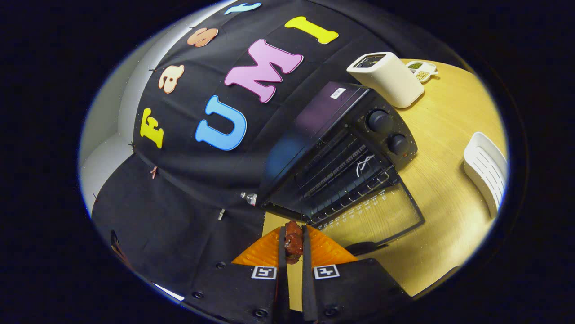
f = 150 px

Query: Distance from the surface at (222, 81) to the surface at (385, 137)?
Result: Approximately 0.808 m
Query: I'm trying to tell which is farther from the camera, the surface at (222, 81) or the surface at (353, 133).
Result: The surface at (222, 81)
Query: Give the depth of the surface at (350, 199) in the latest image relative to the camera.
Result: Approximately 0.288 m
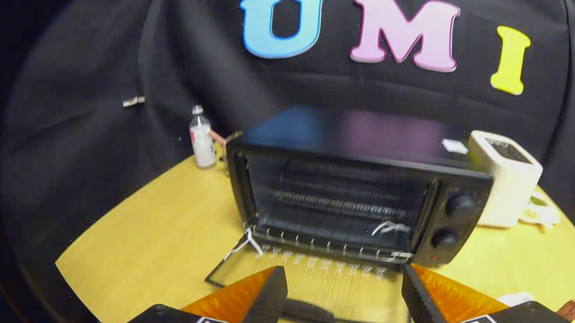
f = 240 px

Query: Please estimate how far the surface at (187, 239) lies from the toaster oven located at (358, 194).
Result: Approximately 0.337 m
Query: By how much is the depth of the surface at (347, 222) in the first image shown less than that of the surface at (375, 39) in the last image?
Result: 0.348 m
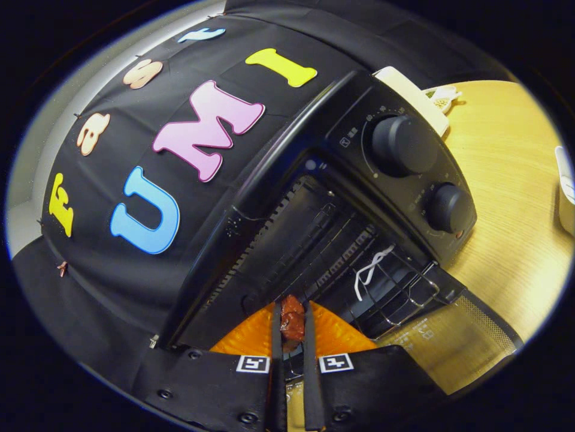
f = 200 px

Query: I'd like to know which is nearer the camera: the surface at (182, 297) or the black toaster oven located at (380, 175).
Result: The black toaster oven located at (380, 175)
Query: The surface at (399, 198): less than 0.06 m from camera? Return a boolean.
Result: False
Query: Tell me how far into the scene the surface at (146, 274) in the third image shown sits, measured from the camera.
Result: Approximately 0.662 m
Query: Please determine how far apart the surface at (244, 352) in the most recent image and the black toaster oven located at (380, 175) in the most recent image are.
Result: Approximately 0.118 m
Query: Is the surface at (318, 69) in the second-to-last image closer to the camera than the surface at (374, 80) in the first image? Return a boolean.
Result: False
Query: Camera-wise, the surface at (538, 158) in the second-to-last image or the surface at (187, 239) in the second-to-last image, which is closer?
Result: The surface at (187, 239) in the second-to-last image
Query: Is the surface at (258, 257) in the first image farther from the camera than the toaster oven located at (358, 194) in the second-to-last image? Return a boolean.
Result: False
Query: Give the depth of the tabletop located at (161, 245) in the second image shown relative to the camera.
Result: Approximately 0.394 m
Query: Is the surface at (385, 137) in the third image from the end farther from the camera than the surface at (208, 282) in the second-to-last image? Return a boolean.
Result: False
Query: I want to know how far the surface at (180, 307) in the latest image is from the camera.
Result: Approximately 0.113 m
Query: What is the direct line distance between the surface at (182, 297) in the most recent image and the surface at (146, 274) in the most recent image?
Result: Approximately 0.808 m
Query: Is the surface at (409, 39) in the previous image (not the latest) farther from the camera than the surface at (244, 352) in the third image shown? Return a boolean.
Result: True
